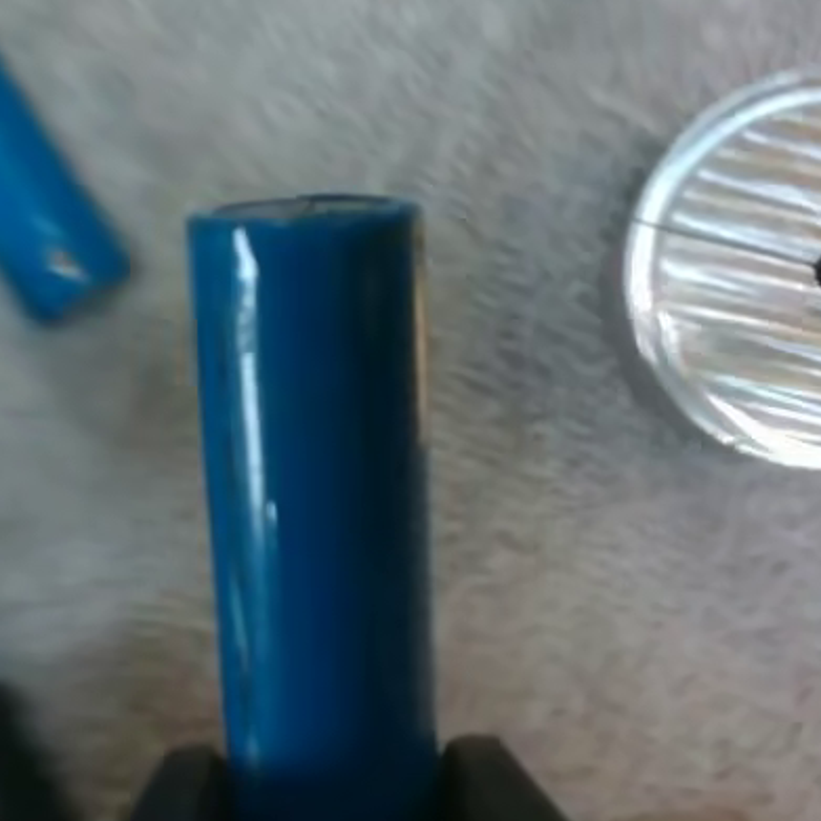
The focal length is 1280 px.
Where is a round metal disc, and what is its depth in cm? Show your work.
Position in the image: (790, 263)
Opposite edges: (780, 74), (780, 465)
Apparent size = 465 − 74 = 391 px
True size ≈ 4.9 cm
Distance = focal length × true size / apparent size = 1280 × 4.9 / 391 = 16.0 cm
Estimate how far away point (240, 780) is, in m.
0.090
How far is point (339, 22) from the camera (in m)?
0.192
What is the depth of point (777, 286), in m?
0.161
